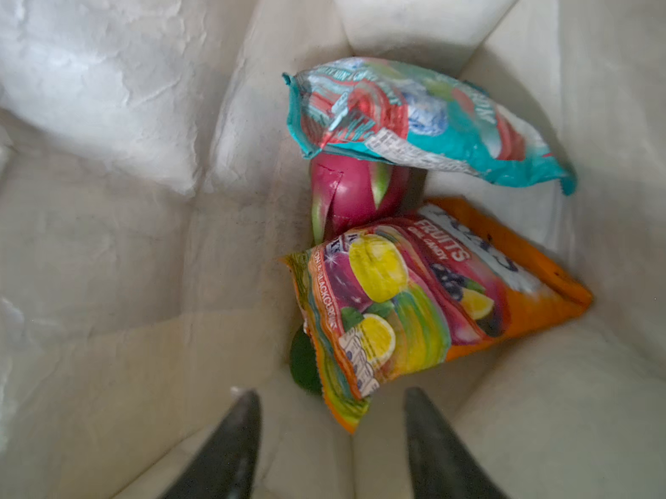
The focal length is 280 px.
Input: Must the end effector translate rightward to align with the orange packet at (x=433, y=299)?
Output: Yes.
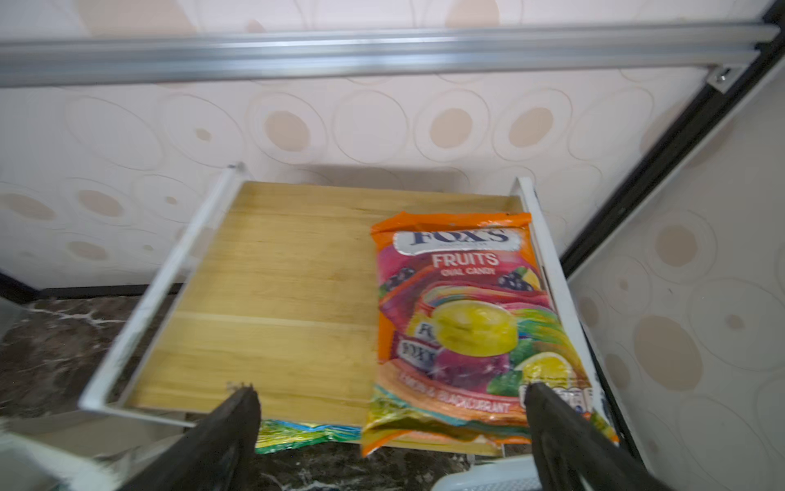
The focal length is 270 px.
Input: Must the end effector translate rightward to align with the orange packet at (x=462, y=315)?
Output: Yes.
